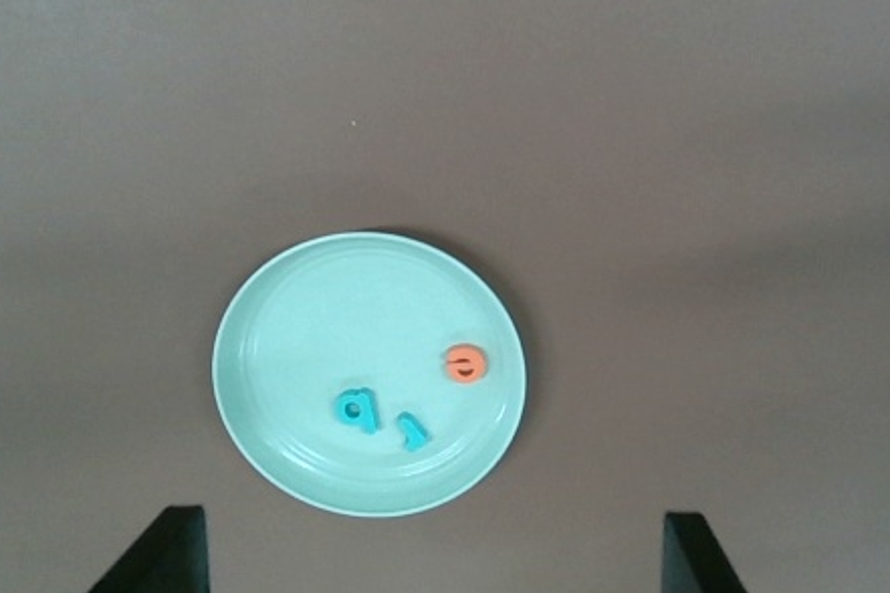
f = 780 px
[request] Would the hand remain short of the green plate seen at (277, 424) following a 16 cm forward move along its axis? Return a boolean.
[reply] True
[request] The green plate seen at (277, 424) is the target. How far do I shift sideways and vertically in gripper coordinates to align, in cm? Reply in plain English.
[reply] Move 13.0 cm to the left and 10.1 cm down.
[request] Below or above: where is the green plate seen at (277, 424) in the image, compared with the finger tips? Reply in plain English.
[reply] In the image, the green plate seen at (277, 424) is above the finger tips.
